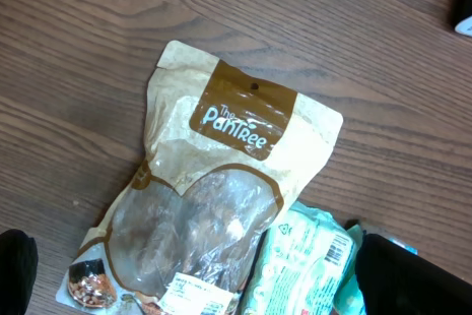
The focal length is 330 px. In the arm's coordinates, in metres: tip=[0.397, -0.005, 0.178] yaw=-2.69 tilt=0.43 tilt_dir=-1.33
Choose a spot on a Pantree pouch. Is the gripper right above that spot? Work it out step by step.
Pantree pouch: at (239, 135)
Spot straight below the gripper: (171, 171)
Error right in the picture ≈ 0.052 m
Error up in the picture ≈ 0.026 m
Picture right, in the arm's axes = (cos(yaw), sin(yaw)) = (cos(-2.69), sin(-2.69)) = (-0.900, -0.436)
Picture up, in the arm's axes = (-sin(yaw), cos(yaw)) = (0.436, -0.900)
Move = error right × picture right + error up × picture up = 0.052 × (-0.900, -0.436) + 0.026 × (0.436, -0.900) = (-0.035, -0.046) m
New position = tip + move = (0.397, -0.005) + (-0.035, -0.046) = (0.362, -0.051) m
Length of the move = √((-0.035)² + (-0.046)²) = 0.058 m
Lined up (within 0.02 m)? 0.058 ≥ 0.02, so no
